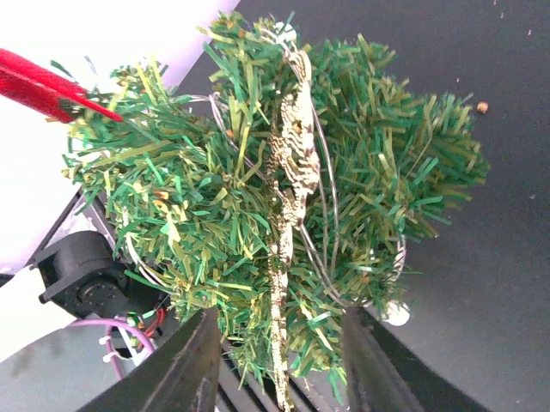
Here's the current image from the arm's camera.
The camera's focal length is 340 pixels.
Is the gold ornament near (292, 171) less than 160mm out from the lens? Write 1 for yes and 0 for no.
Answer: 1
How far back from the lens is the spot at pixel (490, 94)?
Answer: 331mm
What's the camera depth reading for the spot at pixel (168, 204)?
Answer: 97mm
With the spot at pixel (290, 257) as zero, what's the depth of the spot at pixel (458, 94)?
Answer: 228mm
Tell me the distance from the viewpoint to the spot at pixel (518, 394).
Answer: 257mm
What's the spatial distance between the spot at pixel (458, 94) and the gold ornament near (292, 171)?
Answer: 315mm
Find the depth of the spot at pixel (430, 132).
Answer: 152mm
